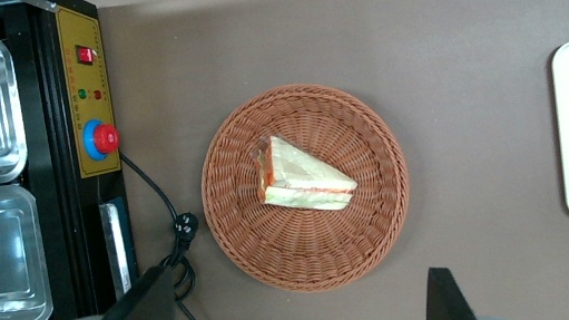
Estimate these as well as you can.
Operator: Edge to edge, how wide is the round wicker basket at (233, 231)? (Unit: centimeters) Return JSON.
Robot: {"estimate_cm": 29.0}
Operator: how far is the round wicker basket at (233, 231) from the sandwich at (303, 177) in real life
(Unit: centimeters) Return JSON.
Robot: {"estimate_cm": 16.0}
